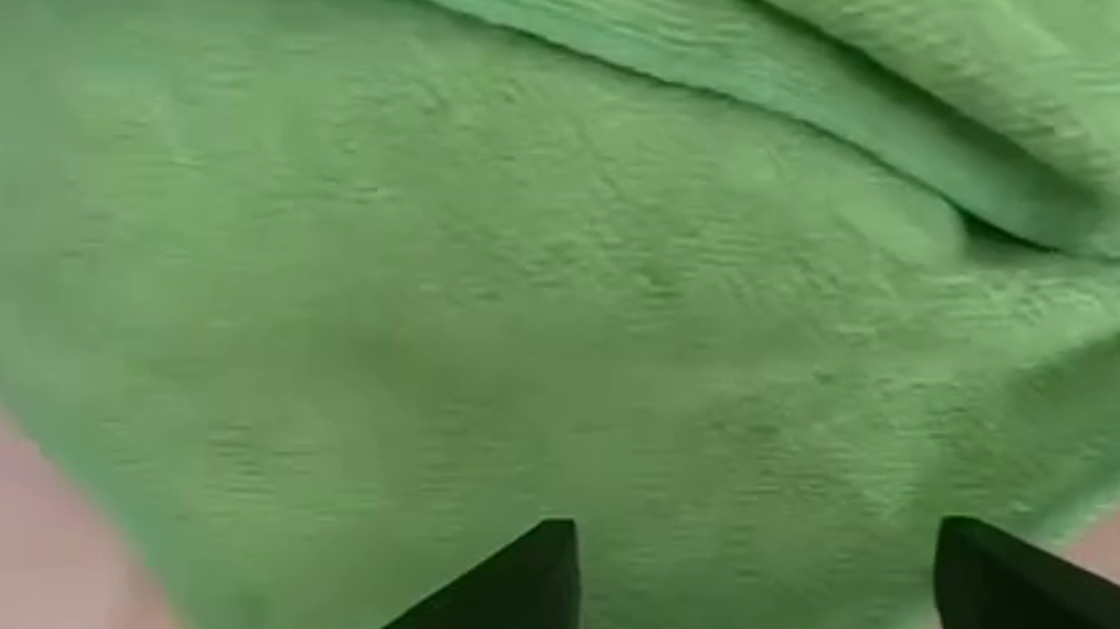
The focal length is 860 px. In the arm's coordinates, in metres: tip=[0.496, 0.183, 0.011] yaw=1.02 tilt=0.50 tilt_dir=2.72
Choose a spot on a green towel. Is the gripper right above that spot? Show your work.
Green towel: pixel (754, 247)
Where the gripper would land: (771, 553)
Gap right in the image: about -0.003 m
Gap up in the image: about 0.041 m
Image right, in the arm's axes = (cos(yaw), sin(yaw)) = (cos(1.02), sin(1.02)) = (0.523, 0.852)
Image up, in the arm's axes = (-sin(yaw), cos(yaw)) = (-0.852, 0.523)
Move = gap right * image right + gap up * image up = -0.003 * (0.523, 0.852) + 0.041 * (-0.852, 0.523) = (-0.037, 0.019) m
Goal = tip + move = (0.496, 0.183) + (-0.037, 0.019) = (0.459, 0.202) m
Length of the move = sqrt((-0.037)^2 + 0.019^2) = 0.042 m
Lined up (within 0.02 m)? 0.042 >= 0.02, so no
